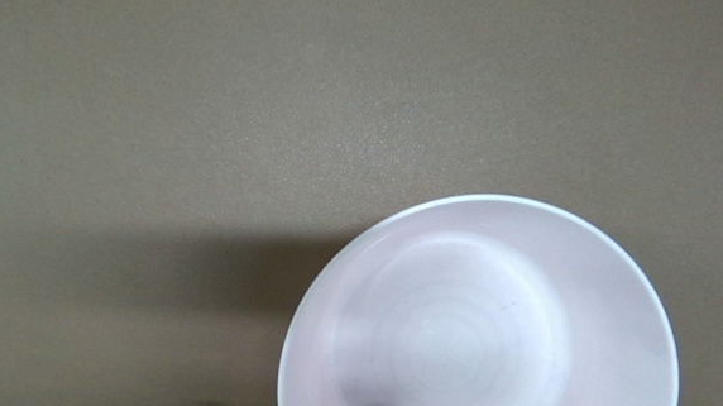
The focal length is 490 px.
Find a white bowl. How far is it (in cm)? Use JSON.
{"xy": [483, 324], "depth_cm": 18.5}
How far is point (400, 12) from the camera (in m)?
0.166
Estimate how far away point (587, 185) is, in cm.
17.4
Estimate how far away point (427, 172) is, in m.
0.174
